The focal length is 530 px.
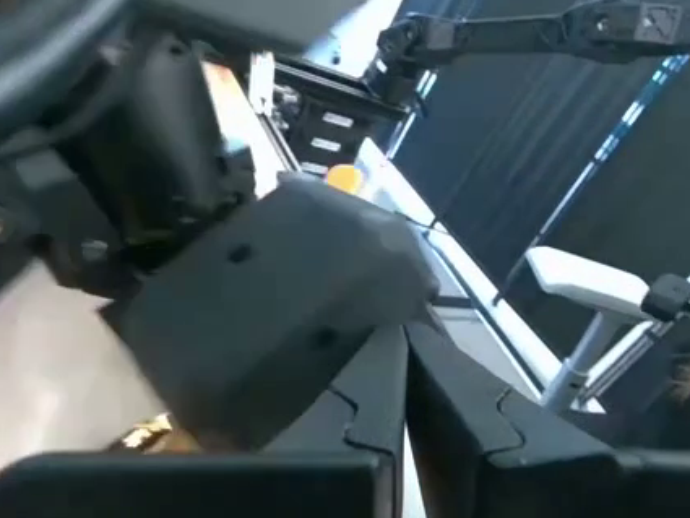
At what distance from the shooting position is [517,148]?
2.244 meters

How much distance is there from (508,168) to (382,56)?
1.632 m

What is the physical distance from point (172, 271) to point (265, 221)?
0.98 inches

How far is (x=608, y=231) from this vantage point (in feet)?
6.230

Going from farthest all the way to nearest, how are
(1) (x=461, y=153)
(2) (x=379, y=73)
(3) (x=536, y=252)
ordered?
(1) (x=461, y=153) > (3) (x=536, y=252) > (2) (x=379, y=73)

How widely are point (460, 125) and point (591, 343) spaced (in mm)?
1720

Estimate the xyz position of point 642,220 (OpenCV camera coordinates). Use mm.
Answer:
(1035, -136, 1797)

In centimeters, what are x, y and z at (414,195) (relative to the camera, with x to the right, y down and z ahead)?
(38.0, -34.3, 285.4)

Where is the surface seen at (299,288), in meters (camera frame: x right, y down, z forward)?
(-0.010, 0.006, 0.115)

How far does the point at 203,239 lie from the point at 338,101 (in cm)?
66.3

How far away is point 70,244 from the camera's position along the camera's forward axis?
12.7 cm

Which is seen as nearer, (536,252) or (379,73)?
(379,73)

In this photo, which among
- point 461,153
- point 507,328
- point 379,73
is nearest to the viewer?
point 379,73

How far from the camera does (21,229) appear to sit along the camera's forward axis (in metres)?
0.122

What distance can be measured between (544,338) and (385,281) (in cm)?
223.5

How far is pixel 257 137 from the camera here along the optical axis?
1.811 ft

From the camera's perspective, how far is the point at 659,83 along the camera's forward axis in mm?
1745

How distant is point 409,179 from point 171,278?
2773 millimetres

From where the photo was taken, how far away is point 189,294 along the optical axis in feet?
0.392

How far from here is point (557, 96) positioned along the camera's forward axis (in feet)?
6.806

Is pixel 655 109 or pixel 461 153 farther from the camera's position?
pixel 461 153

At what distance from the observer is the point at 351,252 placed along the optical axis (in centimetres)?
12.0

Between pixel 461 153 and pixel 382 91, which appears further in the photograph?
pixel 461 153
